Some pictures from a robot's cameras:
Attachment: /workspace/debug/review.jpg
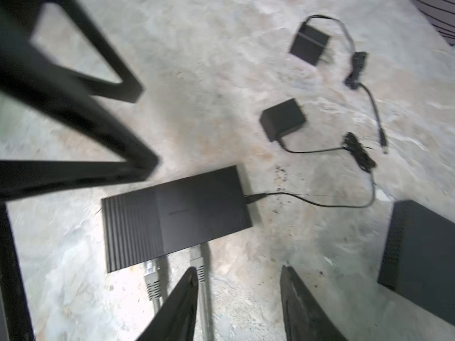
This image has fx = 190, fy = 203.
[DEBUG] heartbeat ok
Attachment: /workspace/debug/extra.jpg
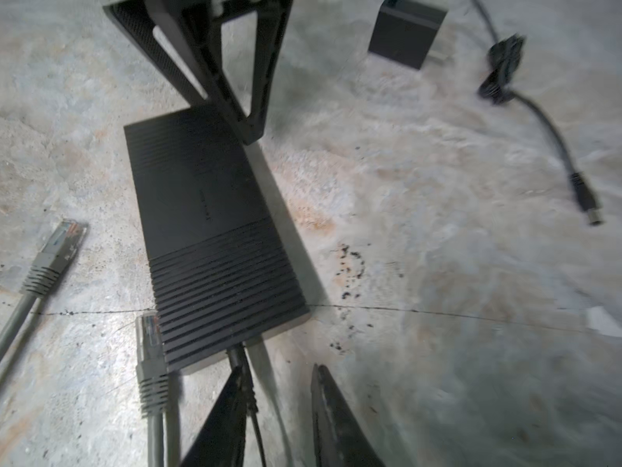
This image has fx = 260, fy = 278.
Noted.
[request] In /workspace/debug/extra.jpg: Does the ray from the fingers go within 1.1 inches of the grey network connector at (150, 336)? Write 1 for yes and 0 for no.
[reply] 0
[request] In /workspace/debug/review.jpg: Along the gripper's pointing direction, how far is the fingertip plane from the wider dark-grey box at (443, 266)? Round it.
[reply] 3 inches
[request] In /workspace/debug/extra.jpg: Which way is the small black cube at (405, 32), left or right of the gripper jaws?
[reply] right
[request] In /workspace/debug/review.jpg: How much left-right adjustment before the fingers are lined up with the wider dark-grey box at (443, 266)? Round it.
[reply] right 9 inches
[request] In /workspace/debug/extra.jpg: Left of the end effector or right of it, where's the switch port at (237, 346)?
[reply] left
